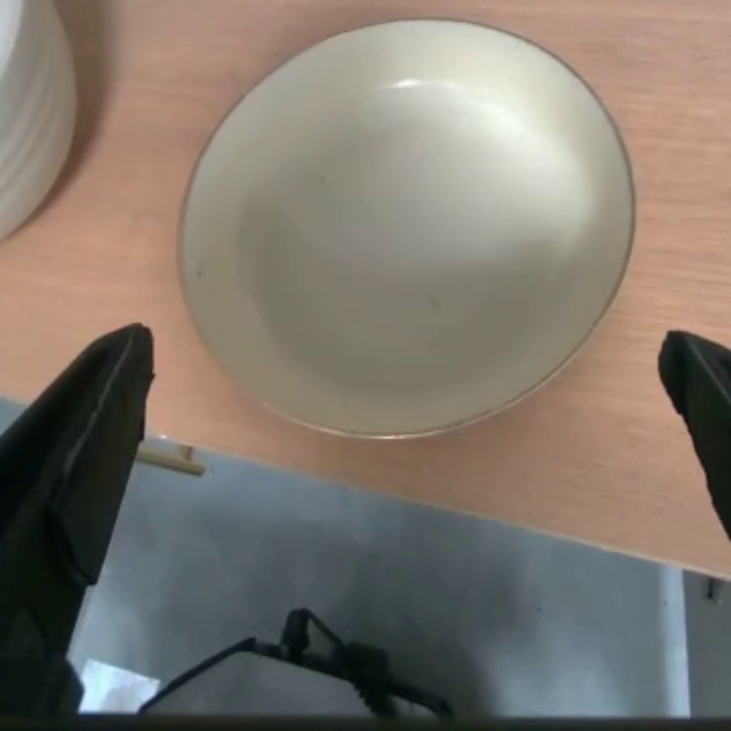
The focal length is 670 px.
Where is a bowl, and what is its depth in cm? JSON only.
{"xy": [409, 220], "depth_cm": 21.6}
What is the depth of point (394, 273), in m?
0.21
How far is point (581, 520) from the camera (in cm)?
18.5
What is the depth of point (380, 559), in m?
0.95
